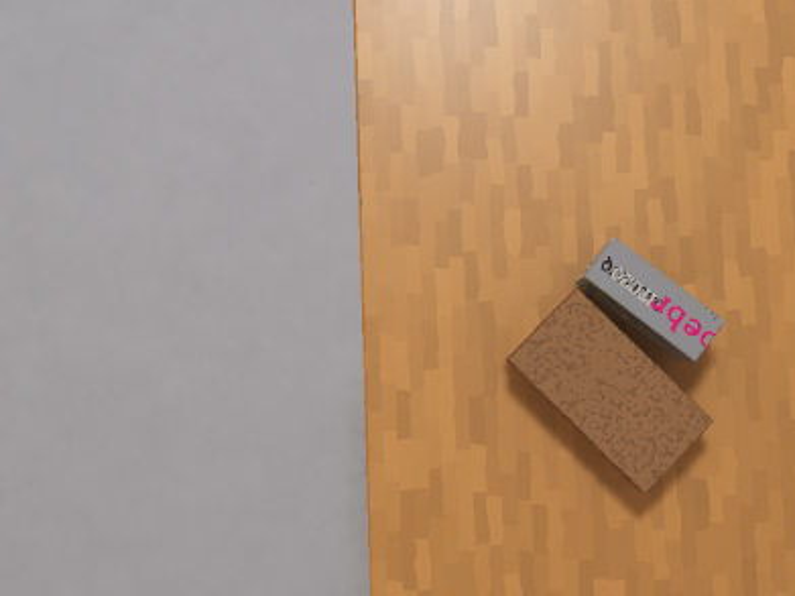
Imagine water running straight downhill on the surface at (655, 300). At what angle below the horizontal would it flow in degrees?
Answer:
0 degrees.
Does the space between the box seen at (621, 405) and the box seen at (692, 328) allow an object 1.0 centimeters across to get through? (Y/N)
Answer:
N.
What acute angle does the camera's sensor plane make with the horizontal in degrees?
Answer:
4 degrees.
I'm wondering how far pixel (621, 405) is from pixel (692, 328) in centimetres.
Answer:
6.3 centimeters.
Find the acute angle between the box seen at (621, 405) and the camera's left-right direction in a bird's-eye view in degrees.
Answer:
45 degrees.
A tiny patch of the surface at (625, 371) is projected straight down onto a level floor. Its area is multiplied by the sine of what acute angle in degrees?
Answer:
90 degrees.
